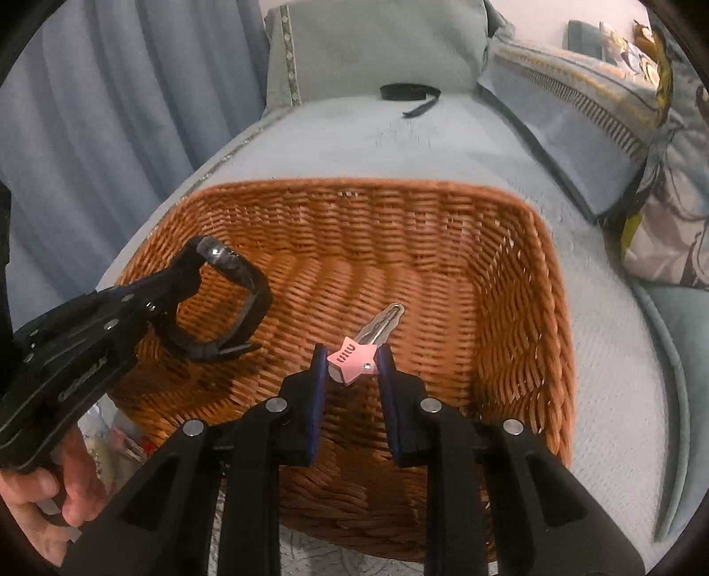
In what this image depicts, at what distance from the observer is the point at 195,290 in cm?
14.0

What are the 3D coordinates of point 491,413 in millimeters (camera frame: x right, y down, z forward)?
(68, 62, 111)

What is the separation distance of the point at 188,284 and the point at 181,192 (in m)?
0.421

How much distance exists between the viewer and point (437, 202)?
167 mm

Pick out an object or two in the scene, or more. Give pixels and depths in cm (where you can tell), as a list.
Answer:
- black band [409,93]
- black wristwatch [239,275]: 12.3 cm
- brown wicker basket [355,185]: 17.9 cm

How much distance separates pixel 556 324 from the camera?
0.091 m

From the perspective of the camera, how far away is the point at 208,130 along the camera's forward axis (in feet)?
1.978

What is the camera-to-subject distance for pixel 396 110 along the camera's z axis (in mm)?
528

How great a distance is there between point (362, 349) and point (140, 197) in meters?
0.642

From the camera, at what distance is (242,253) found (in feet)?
0.764

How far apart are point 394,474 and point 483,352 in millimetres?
84

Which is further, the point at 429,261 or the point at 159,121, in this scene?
the point at 159,121

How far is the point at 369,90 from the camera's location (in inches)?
28.73

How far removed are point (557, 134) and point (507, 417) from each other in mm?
446

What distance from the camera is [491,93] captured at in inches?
21.97

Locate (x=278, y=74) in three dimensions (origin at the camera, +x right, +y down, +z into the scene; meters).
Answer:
(-0.267, -0.762, 0.729)

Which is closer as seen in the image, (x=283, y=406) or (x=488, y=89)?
(x=283, y=406)

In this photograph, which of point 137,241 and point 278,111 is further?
point 278,111
